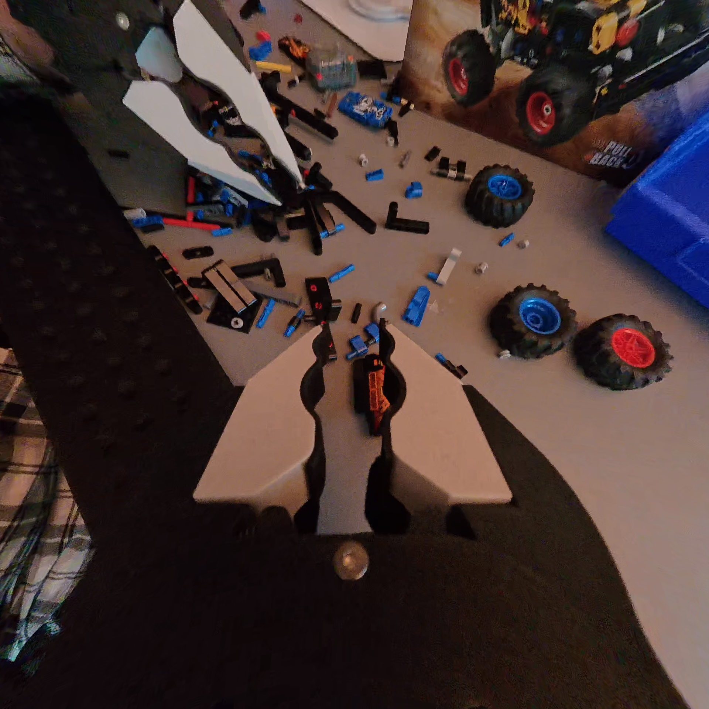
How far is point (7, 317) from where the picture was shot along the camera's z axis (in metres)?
0.194

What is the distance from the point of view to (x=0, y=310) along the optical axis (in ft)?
0.640

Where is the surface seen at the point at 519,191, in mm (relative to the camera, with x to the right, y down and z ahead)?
(148, -146, 266)

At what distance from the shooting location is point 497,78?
28.2 cm

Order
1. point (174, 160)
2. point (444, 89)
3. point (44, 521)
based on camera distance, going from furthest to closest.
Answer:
point (444, 89) → point (174, 160) → point (44, 521)

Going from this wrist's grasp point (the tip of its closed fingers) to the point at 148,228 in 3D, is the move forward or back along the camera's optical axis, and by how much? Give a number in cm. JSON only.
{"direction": "forward", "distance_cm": 9.3}

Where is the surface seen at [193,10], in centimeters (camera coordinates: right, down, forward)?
(-8.9, -19.0, 16.4)

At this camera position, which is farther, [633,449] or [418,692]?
[633,449]

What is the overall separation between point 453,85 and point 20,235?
399mm

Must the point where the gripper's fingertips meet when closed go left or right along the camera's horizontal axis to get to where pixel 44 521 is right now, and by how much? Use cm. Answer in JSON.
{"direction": "left", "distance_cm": 24.8}

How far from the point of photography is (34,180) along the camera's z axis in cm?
23.2

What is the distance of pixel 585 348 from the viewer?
22.3 cm

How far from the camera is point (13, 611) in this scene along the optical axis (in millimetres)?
225

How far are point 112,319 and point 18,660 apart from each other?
0.268 metres

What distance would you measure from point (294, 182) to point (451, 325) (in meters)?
0.186

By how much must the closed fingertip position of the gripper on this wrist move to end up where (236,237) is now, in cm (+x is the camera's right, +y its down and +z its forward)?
(-10.1, -8.5, 10.2)

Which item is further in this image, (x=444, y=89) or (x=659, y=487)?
(x=444, y=89)

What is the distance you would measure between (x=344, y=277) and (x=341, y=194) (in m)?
0.083

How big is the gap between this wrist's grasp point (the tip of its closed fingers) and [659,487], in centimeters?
23.7

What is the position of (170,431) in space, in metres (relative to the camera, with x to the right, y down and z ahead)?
(-0.108, 0.045, 0.174)

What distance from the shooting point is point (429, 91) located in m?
0.316

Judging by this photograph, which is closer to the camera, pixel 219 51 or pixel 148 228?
pixel 219 51

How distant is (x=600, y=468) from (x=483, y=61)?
1.186 ft

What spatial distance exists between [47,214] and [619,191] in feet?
1.691

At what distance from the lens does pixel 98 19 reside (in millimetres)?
157

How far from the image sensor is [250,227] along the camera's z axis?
259 millimetres

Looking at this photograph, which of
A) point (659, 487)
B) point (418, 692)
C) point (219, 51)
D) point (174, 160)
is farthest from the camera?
point (174, 160)
